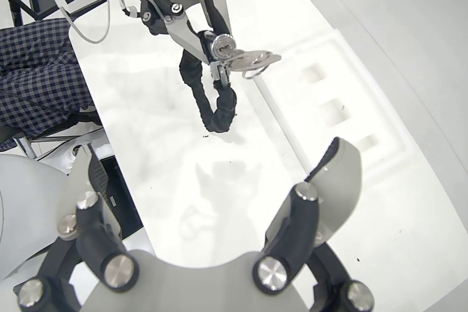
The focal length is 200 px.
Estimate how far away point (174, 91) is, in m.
0.488
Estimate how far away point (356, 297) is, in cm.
6.1
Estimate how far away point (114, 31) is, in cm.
53.9
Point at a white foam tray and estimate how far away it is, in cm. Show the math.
Position in the image: (320, 93)
Edge pixels: (290, 143), (378, 86)
Size in pixels = √((378 − 290)² + (143 − 86)²) = 105 px
True size ≈ 22.6 cm
Depth = focal length × true size / size in pixels = 200 × 22.6 / 105 = 43.0 cm
